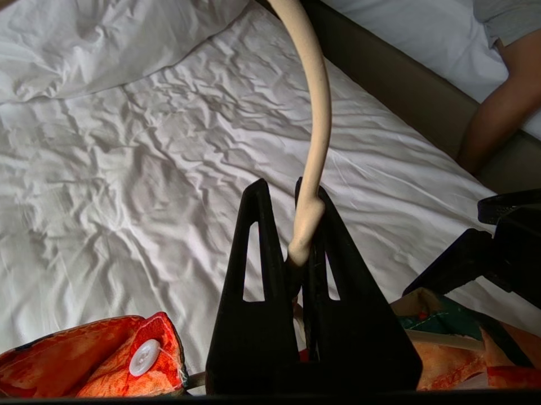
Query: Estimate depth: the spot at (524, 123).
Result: 43.2 in
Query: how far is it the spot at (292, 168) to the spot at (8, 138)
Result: 21.3 in
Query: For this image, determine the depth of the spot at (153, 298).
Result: 19.3 in
